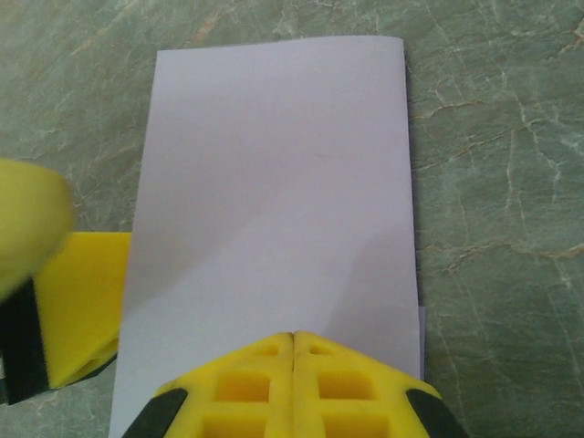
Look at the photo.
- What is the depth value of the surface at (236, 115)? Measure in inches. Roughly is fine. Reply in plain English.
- It's 6 in away.
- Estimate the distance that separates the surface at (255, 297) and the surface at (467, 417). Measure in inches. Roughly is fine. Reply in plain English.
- The distance is about 3 in.
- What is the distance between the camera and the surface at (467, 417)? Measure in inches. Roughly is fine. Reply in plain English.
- I'd estimate 4 in.
